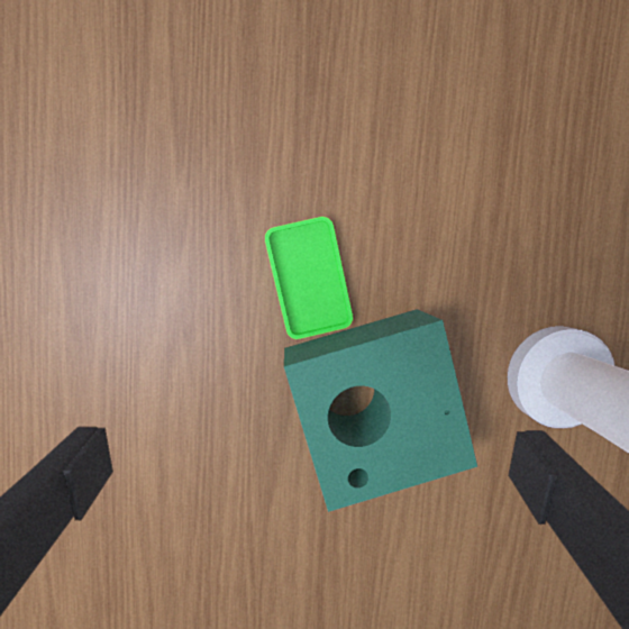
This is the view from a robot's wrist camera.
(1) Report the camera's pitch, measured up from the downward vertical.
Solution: 9 deg
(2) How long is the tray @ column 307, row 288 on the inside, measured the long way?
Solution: 8.8 cm
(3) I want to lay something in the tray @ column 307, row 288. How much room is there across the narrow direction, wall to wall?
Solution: 5.1 cm
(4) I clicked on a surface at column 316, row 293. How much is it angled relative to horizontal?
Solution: 0 deg
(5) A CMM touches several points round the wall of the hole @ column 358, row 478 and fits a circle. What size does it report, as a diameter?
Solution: 1.6 cm
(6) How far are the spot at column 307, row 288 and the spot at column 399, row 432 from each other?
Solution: 13.9 cm
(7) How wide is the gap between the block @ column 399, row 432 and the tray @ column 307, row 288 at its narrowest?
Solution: 0.4 cm
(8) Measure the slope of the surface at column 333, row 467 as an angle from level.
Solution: 0 deg
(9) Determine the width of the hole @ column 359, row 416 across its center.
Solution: 4.8 cm
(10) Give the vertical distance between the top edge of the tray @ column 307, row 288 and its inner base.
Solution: 1.0 cm
